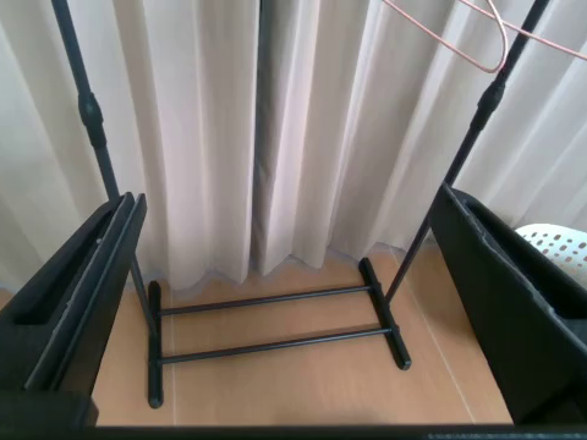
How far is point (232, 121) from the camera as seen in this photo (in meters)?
0.938

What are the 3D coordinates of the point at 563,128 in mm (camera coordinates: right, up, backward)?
(783, 266, -1234)

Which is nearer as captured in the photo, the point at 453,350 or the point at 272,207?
the point at 272,207

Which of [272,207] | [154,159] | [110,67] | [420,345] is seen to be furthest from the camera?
[420,345]

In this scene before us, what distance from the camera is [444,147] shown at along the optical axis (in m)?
1.208

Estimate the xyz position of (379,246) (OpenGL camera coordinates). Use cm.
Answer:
(32.8, -10.1, -158.0)

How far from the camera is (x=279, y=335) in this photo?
1.300 m

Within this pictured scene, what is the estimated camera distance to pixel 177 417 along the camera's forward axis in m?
1.095

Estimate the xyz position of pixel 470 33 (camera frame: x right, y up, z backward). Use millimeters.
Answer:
(414, 441, -979)

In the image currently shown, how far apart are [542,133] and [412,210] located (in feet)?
1.404

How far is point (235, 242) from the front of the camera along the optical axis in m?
1.257

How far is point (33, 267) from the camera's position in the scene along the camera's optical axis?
1.224m

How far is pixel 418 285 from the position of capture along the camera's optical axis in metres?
1.497

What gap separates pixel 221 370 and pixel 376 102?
89.0 centimetres

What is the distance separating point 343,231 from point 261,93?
2.199 feet

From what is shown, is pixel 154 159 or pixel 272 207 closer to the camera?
pixel 154 159

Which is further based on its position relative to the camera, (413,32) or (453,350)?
(453,350)

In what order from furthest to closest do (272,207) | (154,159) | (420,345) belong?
(420,345) → (272,207) → (154,159)

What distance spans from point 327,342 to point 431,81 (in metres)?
0.825

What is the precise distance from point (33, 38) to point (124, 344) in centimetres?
89.5

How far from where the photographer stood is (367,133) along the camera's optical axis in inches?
44.58

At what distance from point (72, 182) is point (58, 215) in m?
0.129

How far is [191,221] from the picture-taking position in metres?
1.174
